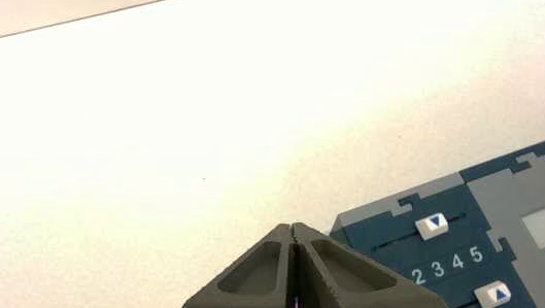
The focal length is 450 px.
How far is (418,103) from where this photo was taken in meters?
0.461

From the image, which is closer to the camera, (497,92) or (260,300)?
(260,300)

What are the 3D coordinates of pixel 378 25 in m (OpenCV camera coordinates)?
(0.118, -0.144, 0.505)

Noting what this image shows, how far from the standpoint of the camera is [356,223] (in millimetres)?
318

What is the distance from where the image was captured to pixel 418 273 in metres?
0.303

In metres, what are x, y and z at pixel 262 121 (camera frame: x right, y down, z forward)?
(-0.011, -0.033, 0.454)

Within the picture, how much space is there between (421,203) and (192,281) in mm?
203

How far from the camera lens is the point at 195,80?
475mm

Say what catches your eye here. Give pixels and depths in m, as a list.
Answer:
- top slider (432, 221): 0.308 m

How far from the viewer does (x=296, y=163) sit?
433 millimetres

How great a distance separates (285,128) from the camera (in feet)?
1.475

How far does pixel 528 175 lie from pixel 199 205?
0.273m

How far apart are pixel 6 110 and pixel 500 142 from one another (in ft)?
1.655

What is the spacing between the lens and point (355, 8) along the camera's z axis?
20.29 inches

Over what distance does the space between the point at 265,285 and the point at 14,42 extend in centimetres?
52.4

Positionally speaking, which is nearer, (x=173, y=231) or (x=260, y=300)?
(x=260, y=300)

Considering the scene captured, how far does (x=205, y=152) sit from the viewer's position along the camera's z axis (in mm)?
438

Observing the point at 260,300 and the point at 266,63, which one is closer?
the point at 260,300
